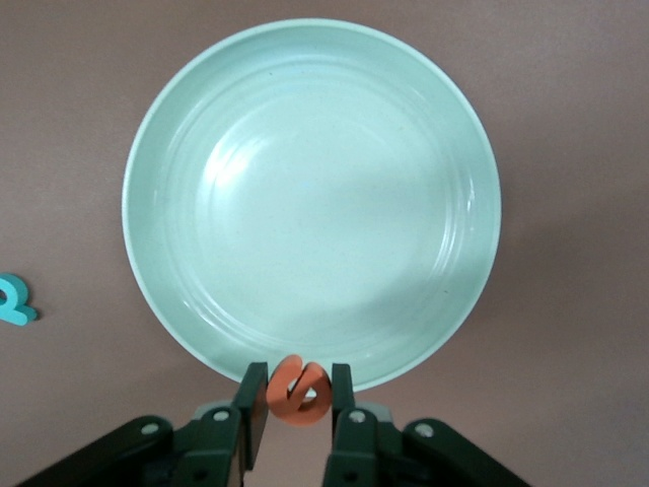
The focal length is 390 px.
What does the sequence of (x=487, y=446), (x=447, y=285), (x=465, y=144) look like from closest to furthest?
(x=465, y=144)
(x=447, y=285)
(x=487, y=446)

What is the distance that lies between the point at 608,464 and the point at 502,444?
0.076 m

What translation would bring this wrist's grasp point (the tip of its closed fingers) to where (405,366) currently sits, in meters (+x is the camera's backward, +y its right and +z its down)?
(-0.058, 0.055, 0.009)

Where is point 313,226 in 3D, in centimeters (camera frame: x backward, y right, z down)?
(-22.7, -0.8, -1.1)

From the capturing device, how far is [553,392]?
255 millimetres

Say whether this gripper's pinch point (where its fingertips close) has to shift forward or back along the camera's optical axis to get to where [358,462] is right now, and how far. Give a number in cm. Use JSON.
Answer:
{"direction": "back", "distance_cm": 7.2}

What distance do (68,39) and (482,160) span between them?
22.9 cm

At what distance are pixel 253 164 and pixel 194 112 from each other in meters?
0.040

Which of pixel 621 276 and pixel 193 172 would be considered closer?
pixel 193 172

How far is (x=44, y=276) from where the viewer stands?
23.1cm

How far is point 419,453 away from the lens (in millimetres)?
102

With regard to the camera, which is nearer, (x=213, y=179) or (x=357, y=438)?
(x=357, y=438)

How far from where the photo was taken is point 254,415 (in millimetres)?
132

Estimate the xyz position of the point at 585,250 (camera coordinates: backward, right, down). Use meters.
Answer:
(-0.238, 0.158, 0.003)

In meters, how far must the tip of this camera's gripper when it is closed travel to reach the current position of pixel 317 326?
0.075

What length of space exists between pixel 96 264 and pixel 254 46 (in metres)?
0.154

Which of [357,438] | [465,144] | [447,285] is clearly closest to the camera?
[357,438]

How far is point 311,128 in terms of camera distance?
0.217 meters

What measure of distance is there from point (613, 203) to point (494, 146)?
0.270 ft

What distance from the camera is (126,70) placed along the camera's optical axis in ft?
0.695

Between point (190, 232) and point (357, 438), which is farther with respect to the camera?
point (190, 232)

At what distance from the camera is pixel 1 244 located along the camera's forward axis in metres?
0.227

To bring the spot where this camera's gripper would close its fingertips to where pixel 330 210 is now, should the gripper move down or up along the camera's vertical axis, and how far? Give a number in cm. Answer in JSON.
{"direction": "up", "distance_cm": 8.0}

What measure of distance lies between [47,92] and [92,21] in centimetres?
4.6

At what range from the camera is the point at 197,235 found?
22.3 centimetres

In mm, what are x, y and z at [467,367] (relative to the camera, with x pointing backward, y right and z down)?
(-250, 90, 79)

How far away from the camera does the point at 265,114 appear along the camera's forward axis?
21.4 cm
